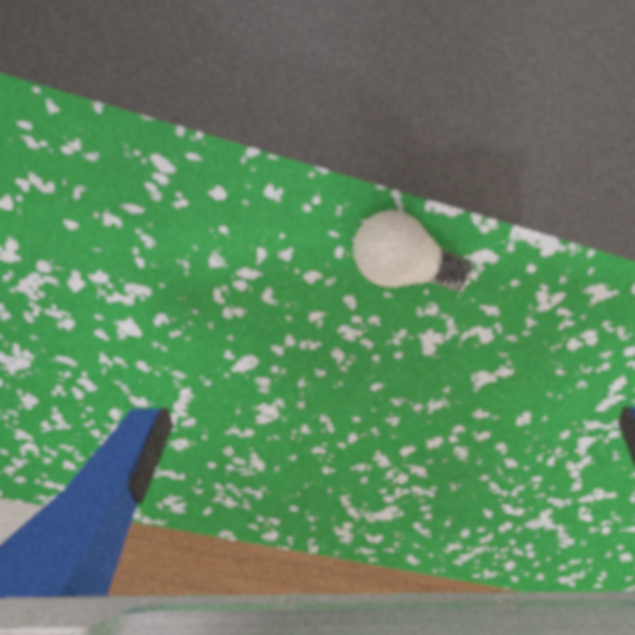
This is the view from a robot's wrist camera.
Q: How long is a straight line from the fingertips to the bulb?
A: 6 centimetres
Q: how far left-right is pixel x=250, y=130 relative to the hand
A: 4 centimetres left
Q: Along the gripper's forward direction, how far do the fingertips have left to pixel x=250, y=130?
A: 7 centimetres
